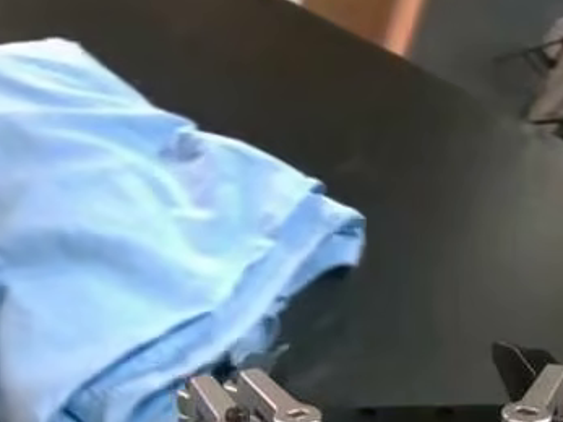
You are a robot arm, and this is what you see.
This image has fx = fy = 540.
I wonder if the spot at pixel (114, 68) is further away from the camera than the spot at pixel (528, 5).
no

Under 600 millimetres from the camera, the spot at pixel (219, 325)?
yes

Can you tell how far the spot at pixel (201, 88) is from the camera?
459 millimetres or so.

Out of the spot at pixel (328, 30) and the spot at pixel (513, 153), which one is the farther away?
The spot at pixel (328, 30) is deeper.

If I'm looking through this camera, how far away is the spot at pixel (8, 237)?
250 millimetres, roughly.

How far off is the spot at pixel (8, 237) from the spot at pixel (201, 88)?
Around 243 millimetres, point to point.

How far is it from the spot at pixel (528, 5) over to the spot at pixel (513, 153)?
It's about 4538 millimetres.

